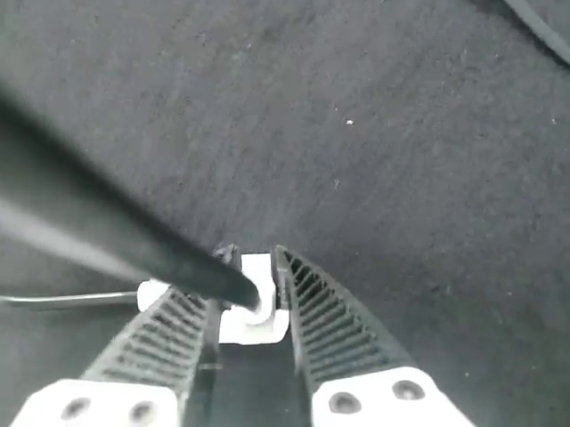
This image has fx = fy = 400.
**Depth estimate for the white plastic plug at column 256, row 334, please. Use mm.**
121

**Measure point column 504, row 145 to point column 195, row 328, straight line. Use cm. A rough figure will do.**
12

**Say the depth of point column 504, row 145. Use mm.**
142

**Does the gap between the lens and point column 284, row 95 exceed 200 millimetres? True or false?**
False

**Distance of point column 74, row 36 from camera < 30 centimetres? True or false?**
True

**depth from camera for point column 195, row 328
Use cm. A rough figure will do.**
9

